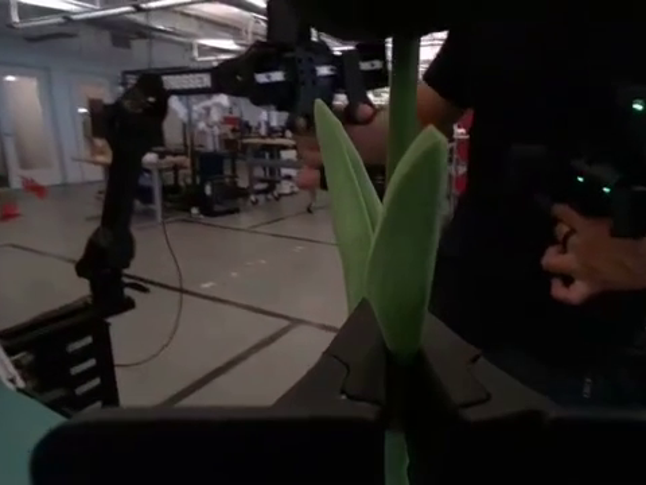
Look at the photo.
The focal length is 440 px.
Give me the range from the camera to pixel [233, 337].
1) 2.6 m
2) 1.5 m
1

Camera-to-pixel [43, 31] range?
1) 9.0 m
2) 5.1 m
2

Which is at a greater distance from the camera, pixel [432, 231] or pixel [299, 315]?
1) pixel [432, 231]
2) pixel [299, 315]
2

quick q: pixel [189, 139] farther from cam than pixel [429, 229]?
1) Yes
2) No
1

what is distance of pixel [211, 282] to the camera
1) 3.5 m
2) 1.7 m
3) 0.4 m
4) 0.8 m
1

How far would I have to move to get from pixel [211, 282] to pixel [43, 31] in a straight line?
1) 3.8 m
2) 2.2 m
1

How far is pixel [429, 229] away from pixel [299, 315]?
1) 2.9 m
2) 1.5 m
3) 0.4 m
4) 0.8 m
1

